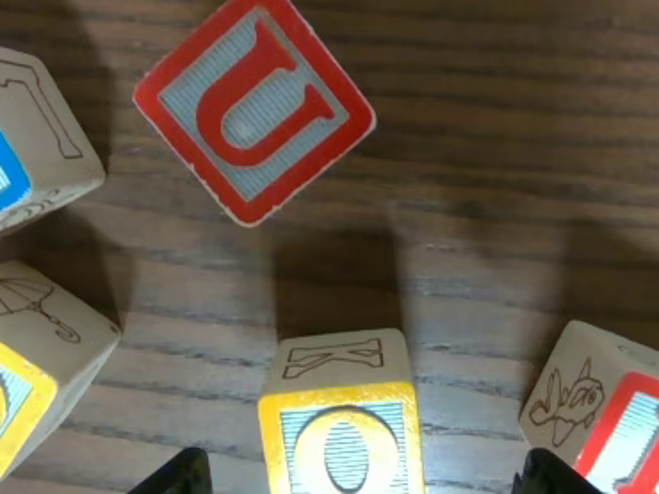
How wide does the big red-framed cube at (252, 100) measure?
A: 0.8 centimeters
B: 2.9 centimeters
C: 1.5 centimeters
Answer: B
